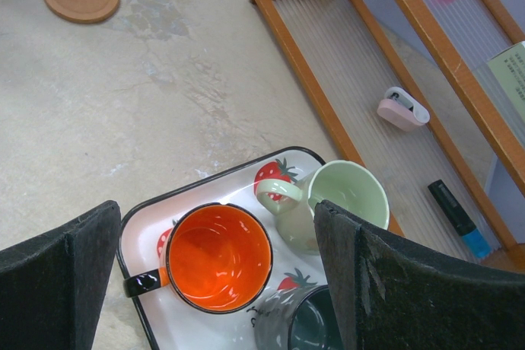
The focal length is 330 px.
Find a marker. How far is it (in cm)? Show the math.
Pixel: (455, 217)
Opposite edges: (433, 182), (485, 256)
Size in the image = √((485 − 433)² + (256 − 182)²) = 90 px
Real size ≈ 10.8 cm
Depth = focal length × real size / size in the image = 330 × 10.8 / 90 = 39.6 cm
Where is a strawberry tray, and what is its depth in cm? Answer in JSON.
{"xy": [211, 180], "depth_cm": 36.3}
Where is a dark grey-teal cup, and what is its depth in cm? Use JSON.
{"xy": [307, 323], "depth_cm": 34.8}
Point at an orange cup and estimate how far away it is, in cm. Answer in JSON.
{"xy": [220, 257], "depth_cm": 33.7}
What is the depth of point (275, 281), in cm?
35.8
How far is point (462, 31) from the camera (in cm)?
33.8
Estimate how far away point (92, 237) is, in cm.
11.7
